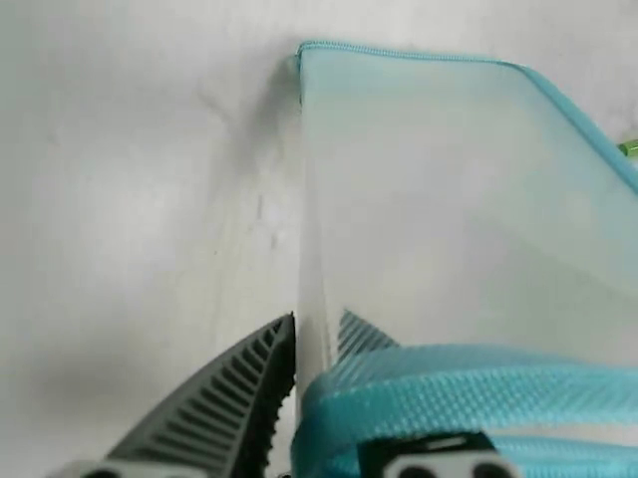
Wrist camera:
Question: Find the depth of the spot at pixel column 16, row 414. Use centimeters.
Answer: About 28.1 centimeters.

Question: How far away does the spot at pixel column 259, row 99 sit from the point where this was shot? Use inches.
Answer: The depth is 9.6 inches.

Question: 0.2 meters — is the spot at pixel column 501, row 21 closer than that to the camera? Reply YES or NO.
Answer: NO

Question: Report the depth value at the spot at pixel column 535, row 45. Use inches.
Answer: 9.3 inches from the camera.

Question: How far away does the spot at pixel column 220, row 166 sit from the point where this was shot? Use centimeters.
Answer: The spot at pixel column 220, row 166 sits about 25.1 centimeters away.

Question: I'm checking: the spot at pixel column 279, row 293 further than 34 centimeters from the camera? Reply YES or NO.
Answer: NO

